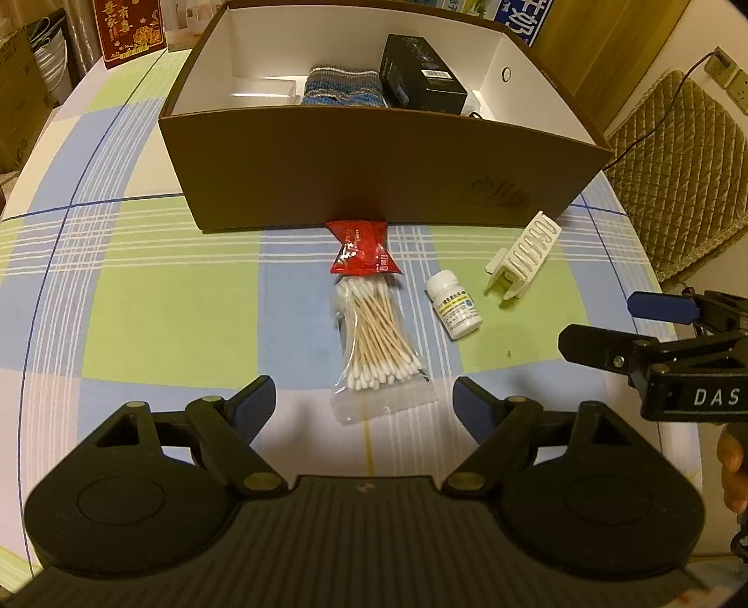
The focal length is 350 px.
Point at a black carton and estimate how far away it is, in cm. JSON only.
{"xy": [420, 77], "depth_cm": 27.3}
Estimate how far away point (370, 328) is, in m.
0.23
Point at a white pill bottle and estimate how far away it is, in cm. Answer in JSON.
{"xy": [453, 304], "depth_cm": 24.4}
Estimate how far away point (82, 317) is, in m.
0.21
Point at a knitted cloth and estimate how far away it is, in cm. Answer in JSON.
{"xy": [343, 89], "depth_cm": 33.0}
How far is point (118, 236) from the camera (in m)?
0.25
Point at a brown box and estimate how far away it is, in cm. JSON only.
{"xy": [374, 172], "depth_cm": 23.1}
